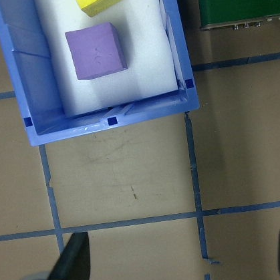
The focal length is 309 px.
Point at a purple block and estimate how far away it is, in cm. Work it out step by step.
Pixel: (96, 49)
Edges: (89, 27), (103, 76)
Apparent size = √((103 - 89)² + (76 - 27)²) = 51 px
True size ≈ 6.0 cm
Depth = focal length · true size / apparent size = 309 · 6.0 / 51 = 36.4 cm
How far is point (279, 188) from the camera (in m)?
0.50
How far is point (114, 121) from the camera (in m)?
0.35
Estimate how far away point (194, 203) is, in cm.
51.2
